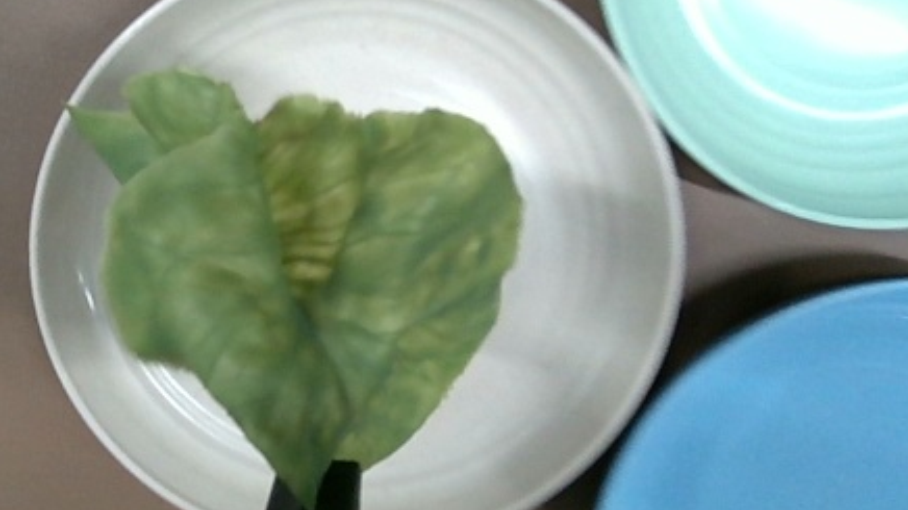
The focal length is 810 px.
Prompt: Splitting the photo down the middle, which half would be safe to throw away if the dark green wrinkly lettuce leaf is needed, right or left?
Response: Right

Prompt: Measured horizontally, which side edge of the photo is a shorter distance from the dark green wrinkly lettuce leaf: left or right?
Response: Left

